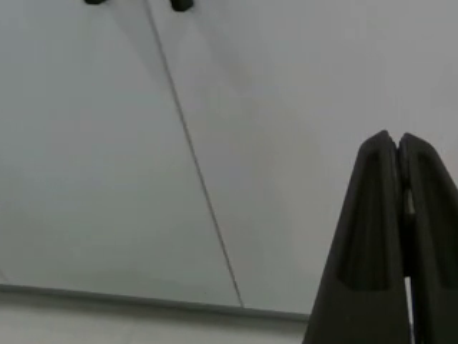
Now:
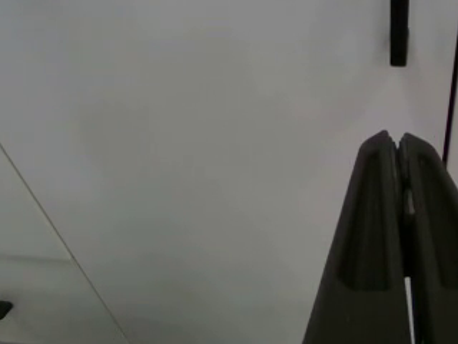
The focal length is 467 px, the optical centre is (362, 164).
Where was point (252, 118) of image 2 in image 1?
[21, 50]
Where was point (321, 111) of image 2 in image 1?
[68, 43]
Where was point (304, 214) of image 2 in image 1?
[91, 136]
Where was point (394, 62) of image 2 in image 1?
out of view
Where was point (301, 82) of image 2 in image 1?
[45, 20]
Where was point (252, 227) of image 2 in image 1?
[57, 148]
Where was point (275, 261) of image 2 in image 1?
[87, 181]
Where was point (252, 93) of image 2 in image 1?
[14, 29]
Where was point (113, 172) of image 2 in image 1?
out of view
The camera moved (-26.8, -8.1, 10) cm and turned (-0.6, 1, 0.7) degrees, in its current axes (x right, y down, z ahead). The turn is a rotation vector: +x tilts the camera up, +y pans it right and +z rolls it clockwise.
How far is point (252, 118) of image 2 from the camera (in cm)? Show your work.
In image 1: (21, 50)
Lens distortion: small
Without the rotation = (21, 50) rotated by (0.6, -1, -0.7) degrees = (6, 48)
Disparity in x = 6 - 252 = -246 px
Pixels from centre = 6 - 362 = -356 px
Depth = (focal length * move right - pixels from centre * move ahead) / disparity = (467 * (-26.8) - (-356) * 10) / (-246) = (-12515.6 - (-3560)) / (-246) = -8955.6 / (-246) = 36.4 cm
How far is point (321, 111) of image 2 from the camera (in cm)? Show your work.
In image 1: (68, 43)
Lens distortion: small
Without the rotation = (68, 43) rotated by (0.6, -1, -0.7) degrees = (54, 40)
Disparity in x = 54 - 321 = -267 px
Pixels from centre = 54 - 362 = -308 px
Depth = (focal length * move right - pixels from centre * move ahead) / disparity = (467 * (-26.8) - (-308) * 10) / (-267) = (-12515.6 - (-3080)) / (-267) = -9435.6 / (-267) = 35.3 cm
